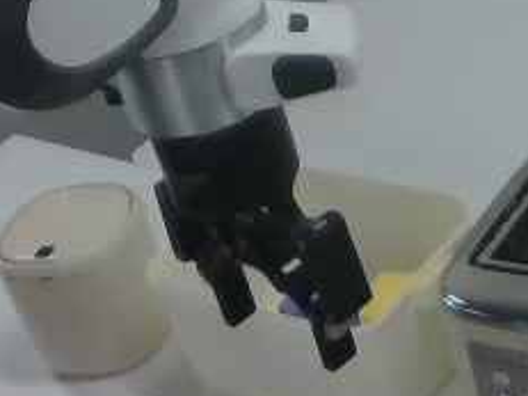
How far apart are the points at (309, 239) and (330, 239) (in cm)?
1.3
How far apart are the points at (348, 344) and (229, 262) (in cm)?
10.3
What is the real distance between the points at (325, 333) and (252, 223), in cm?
7.7
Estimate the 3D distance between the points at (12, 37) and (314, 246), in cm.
20.7
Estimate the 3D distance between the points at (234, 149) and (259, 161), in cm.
1.7
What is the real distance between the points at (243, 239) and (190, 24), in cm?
13.9
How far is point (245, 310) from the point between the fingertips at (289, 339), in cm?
4.3
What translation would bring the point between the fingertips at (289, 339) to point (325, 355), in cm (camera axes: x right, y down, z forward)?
2.3, 0.5, -4.5
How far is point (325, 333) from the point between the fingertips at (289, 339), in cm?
5.7
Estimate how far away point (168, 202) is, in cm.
82.8
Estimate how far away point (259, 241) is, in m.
0.776
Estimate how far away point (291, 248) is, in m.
0.783
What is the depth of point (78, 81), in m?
0.634
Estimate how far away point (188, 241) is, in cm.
84.6
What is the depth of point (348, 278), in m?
0.769
